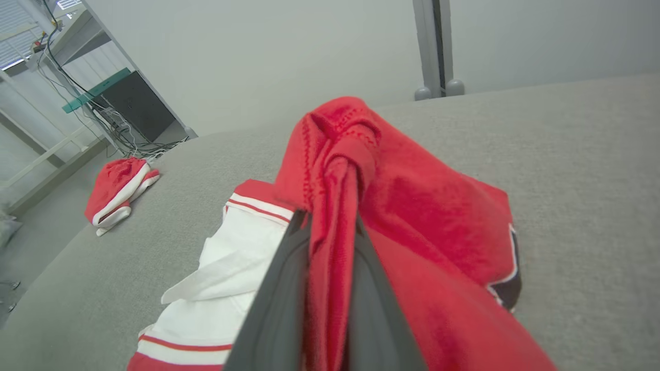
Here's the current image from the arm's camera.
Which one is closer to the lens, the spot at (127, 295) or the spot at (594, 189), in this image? The spot at (594, 189).
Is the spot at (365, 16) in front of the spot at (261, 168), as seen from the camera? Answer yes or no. No.
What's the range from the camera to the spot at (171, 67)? 83.9 cm.
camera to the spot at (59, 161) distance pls 226.6 cm.
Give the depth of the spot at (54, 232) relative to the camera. 154.2 cm.
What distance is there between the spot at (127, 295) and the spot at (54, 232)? 202.4 cm.
